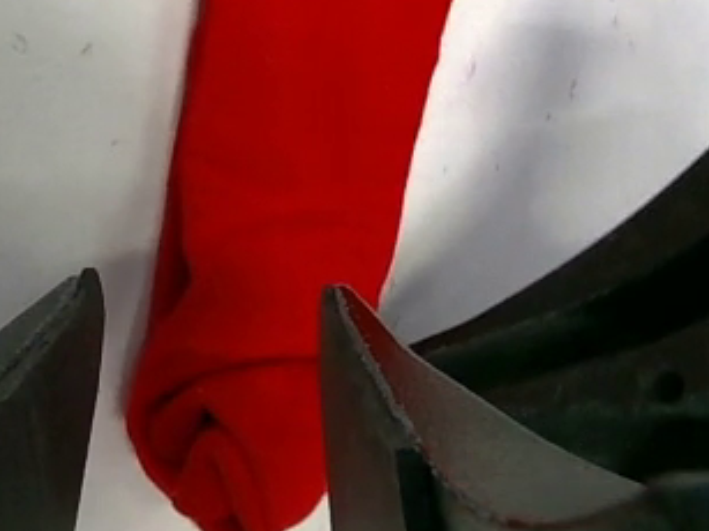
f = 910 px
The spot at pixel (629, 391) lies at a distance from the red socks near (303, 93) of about 98 mm.
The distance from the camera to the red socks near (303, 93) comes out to 205 mm.
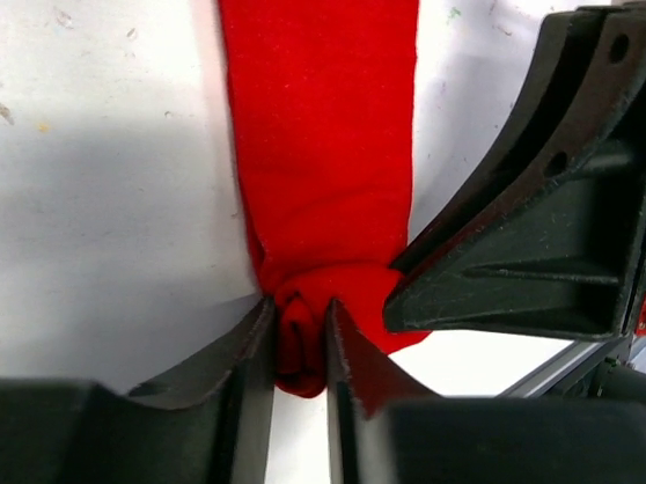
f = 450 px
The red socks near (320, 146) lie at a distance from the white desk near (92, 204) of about 72 mm.
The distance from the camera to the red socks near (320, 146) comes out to 150 mm.
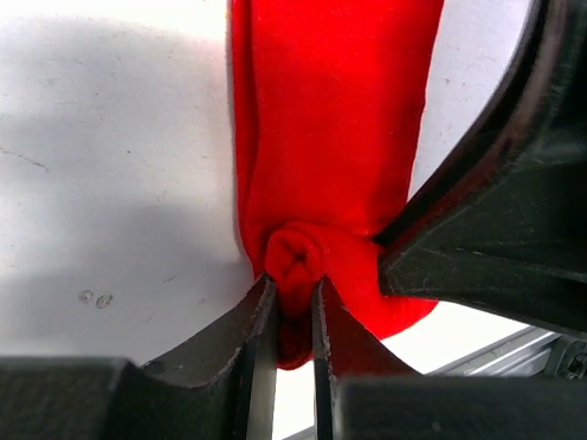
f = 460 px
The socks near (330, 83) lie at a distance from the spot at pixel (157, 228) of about 69 mm.
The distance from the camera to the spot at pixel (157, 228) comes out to 133 mm.
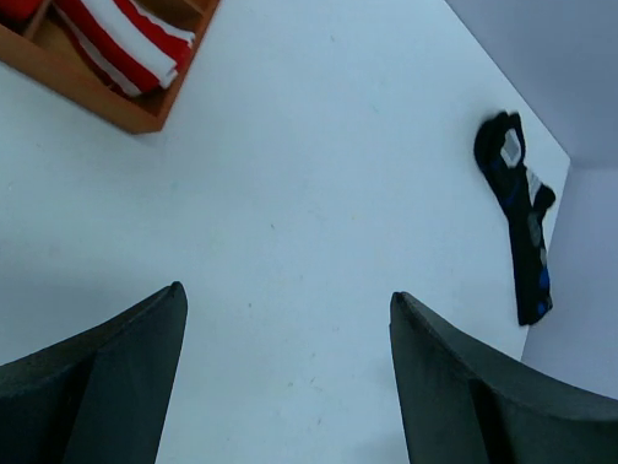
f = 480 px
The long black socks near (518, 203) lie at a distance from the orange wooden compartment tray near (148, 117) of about 593 mm.
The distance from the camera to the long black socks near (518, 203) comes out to 728 mm.
